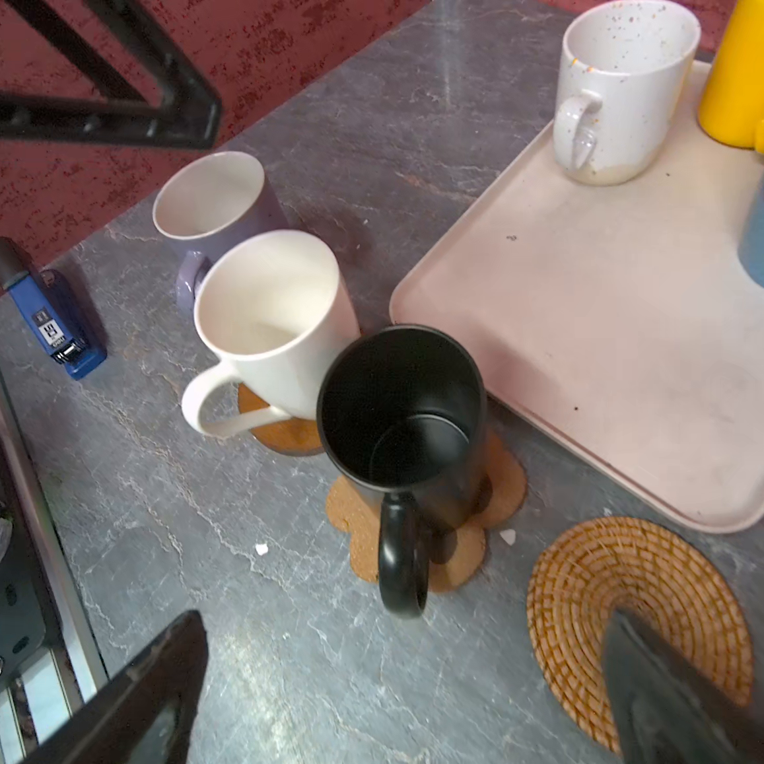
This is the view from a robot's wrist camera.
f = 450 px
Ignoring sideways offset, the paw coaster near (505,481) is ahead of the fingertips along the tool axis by 16 cm.
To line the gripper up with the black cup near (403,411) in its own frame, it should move 1 cm right and 5 cm down.
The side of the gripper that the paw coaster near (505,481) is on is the right.
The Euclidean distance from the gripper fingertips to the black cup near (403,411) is 19 cm.
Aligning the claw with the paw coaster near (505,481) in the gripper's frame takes 7 cm right and 9 cm down.
